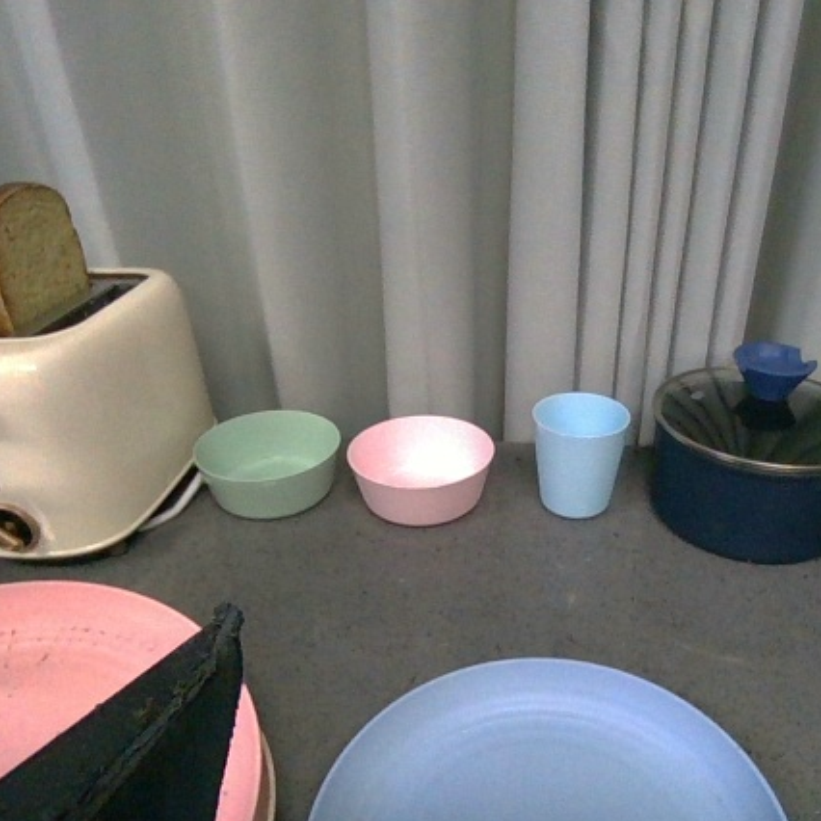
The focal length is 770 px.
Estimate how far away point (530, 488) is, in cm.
64.6
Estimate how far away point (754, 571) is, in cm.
55.6
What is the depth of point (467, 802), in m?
0.39
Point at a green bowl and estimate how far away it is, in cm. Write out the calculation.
Position in the image: (264, 461)
Edge pixels: (197, 464), (334, 464)
Apparent size = 334 − 197 = 137 px
Physical size ≈ 10.9 cm
Distance from the camera = focal length × physical size ÷ apparent size = 770 × 10.9 ÷ 137 = 61.3 cm
